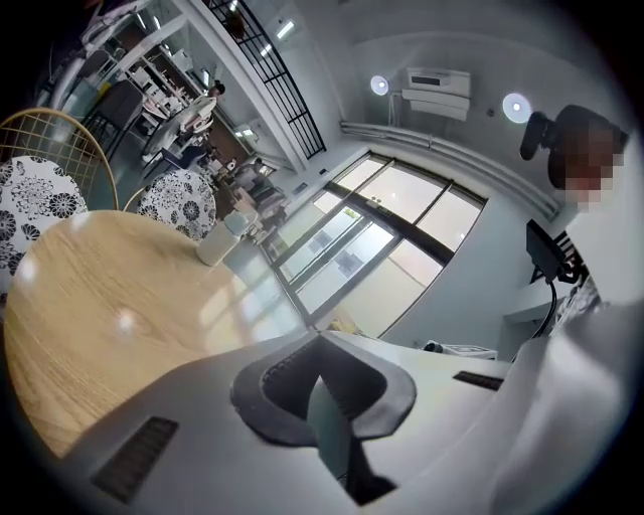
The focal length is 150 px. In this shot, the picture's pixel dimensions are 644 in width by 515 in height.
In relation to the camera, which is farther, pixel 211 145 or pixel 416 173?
pixel 211 145

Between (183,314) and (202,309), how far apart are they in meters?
0.05

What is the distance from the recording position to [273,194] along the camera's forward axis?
3.46 metres

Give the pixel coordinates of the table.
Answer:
[101,311]

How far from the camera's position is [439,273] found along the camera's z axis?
6.970 ft

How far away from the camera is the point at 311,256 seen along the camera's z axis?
317.0 cm

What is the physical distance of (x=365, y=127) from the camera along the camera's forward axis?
3.49m

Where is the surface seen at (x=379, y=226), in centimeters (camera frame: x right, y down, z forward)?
(120.2, -61.4, 287.2)

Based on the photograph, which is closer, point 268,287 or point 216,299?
point 216,299

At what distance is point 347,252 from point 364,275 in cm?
55.9

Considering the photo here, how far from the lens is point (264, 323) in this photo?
0.44 m

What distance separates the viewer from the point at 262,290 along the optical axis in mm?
2871

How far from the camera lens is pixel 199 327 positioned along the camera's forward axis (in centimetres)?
23.0

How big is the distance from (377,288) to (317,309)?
114.0cm

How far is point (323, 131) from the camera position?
3.87 meters

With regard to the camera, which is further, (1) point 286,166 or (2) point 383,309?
(1) point 286,166

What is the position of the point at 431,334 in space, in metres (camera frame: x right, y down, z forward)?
(1.556, 1.074, 1.701)

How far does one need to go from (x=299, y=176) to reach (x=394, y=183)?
2.56 m
